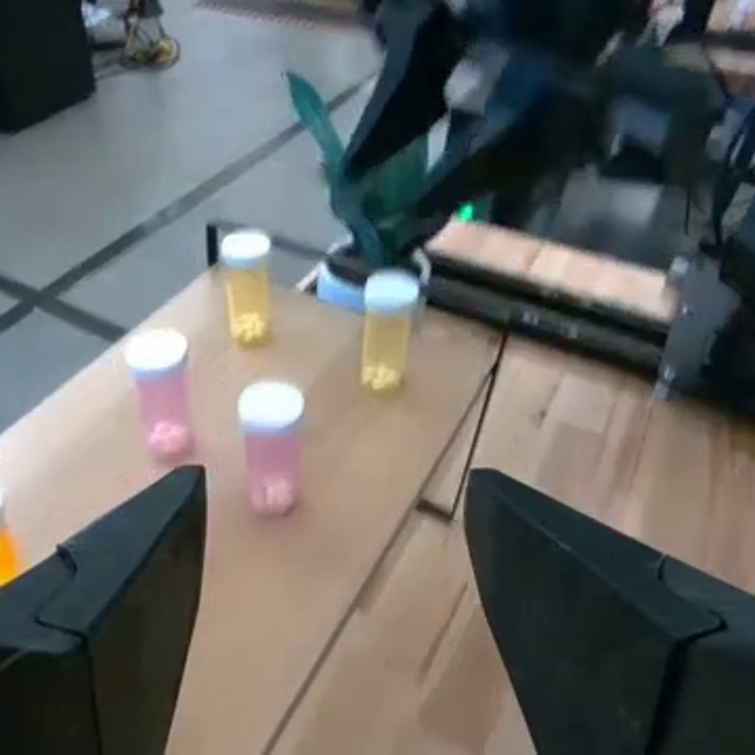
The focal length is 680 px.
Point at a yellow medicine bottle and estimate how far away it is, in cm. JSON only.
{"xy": [244, 248], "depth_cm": 37.4}
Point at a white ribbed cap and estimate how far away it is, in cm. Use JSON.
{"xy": [393, 284], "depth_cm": 35.2}
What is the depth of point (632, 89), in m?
0.298
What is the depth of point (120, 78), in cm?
361.3
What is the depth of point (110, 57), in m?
3.854
